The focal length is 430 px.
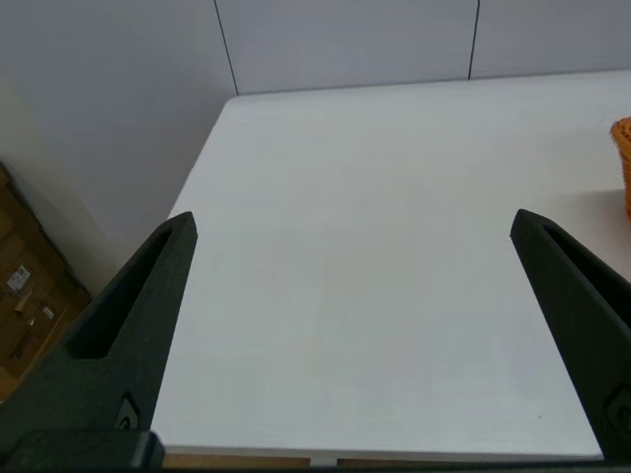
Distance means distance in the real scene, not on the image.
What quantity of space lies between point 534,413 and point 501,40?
58.2 cm

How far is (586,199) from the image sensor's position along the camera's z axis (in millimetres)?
463

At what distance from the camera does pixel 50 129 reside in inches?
32.46

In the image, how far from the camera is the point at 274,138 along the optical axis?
613 millimetres

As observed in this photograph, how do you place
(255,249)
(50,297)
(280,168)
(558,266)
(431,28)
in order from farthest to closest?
(50,297)
(431,28)
(280,168)
(255,249)
(558,266)

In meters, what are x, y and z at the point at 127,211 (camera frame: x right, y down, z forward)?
(-0.419, -0.056, 0.957)

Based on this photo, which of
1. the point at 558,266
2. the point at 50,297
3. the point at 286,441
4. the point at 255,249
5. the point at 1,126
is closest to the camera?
the point at 558,266

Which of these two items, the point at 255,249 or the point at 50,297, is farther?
the point at 50,297

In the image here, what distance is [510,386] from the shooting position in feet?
1.034

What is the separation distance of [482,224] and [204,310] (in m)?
0.298

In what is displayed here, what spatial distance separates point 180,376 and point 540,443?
27.5 cm

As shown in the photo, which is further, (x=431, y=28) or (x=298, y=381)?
(x=431, y=28)

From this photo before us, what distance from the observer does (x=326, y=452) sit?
29.5cm

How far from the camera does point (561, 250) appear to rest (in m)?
0.098

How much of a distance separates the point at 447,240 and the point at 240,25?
47.4 cm

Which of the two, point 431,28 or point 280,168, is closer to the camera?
point 280,168

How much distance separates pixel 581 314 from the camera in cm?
8.8

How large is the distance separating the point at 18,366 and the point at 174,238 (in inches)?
47.33

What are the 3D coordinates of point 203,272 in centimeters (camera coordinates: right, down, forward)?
(-11.3, 3.7, 43.1)

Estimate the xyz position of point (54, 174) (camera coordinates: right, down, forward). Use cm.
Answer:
(-57.5, -13.7, 95.0)

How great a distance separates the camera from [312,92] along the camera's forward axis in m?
0.712

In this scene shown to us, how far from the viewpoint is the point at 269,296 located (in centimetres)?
40.1

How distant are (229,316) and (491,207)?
0.304 metres
